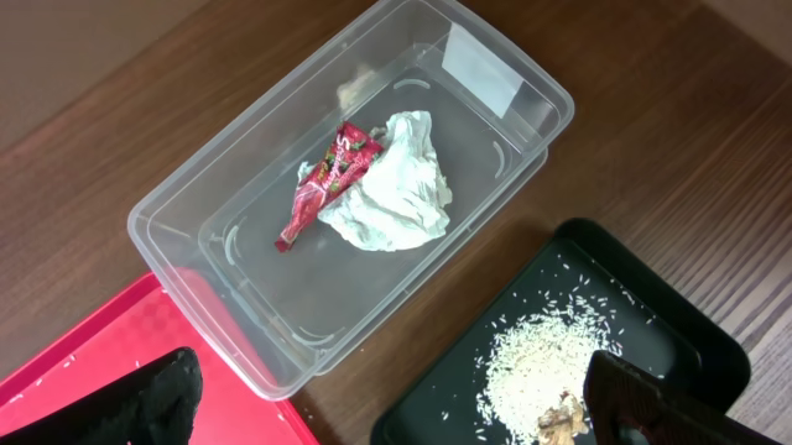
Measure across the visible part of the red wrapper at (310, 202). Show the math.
Physical size ≈ 13.6 cm
Endpoints: (277, 247), (365, 133)
Apparent size = √((365 − 277)² + (247 − 133)²) = 144 px
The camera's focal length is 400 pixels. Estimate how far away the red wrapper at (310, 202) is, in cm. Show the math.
Distance = focal length × physical size ÷ apparent size = 400 × 13.6 ÷ 144 = 37.8 cm
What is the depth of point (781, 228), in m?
0.384
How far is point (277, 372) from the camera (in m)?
0.296
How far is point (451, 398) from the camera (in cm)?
35.5
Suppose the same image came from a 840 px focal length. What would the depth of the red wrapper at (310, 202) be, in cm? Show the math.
Distance = focal length × physical size ÷ apparent size = 840 × 13.6 ÷ 144 = 79.3 cm
